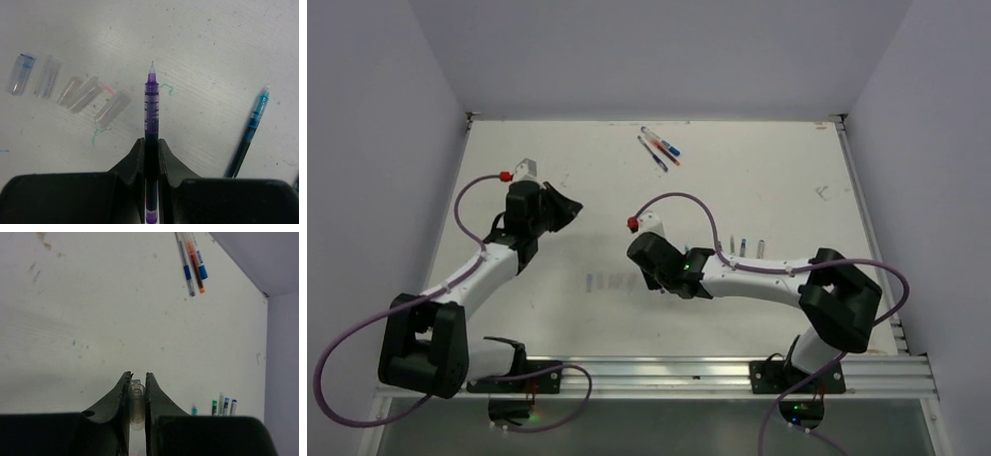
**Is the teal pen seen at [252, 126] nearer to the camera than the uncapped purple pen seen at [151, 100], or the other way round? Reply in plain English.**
It's the uncapped purple pen.

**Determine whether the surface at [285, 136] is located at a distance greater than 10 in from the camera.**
No.

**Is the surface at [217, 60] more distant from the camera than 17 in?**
No.

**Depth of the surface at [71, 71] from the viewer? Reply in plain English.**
7.6 in from the camera.

